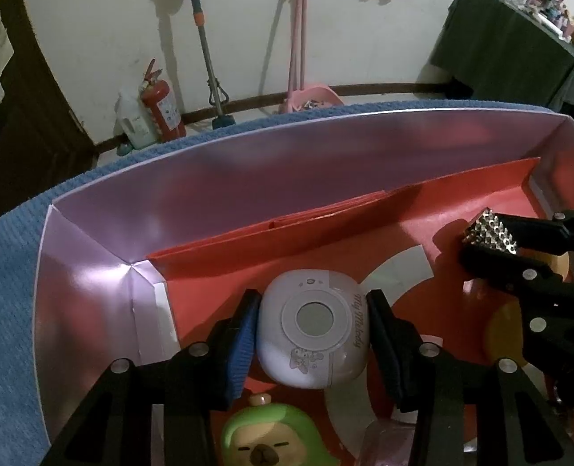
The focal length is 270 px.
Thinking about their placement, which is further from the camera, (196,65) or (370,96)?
(370,96)

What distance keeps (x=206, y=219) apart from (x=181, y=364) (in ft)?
0.215

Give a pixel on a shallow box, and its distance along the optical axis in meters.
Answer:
[208, 175], 0.097 meters

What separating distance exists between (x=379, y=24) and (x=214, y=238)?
1.286m

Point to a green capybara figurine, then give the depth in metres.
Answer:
(269, 450), 0.075 metres

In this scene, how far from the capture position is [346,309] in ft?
0.335

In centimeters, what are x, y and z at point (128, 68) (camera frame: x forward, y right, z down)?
(84.1, -67.3, -66.2)

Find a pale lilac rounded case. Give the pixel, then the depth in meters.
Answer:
(309,328), 0.099 meters

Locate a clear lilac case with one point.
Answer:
(387,454)

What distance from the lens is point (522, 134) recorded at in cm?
11.5

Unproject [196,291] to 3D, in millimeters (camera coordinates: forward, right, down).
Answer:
(132, -46, 30)

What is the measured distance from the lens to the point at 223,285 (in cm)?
13.3

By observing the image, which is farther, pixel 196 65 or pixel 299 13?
pixel 196 65

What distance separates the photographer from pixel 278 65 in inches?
40.86

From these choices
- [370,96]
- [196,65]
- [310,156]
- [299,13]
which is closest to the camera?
[310,156]

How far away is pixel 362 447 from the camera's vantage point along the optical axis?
3.68 inches

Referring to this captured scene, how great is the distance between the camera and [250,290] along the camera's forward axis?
0.382 feet

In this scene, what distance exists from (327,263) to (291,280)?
3.1 cm

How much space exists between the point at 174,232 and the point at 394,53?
55.10 inches

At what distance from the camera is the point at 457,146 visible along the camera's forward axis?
0.115m

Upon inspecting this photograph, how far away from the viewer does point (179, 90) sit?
1026 mm
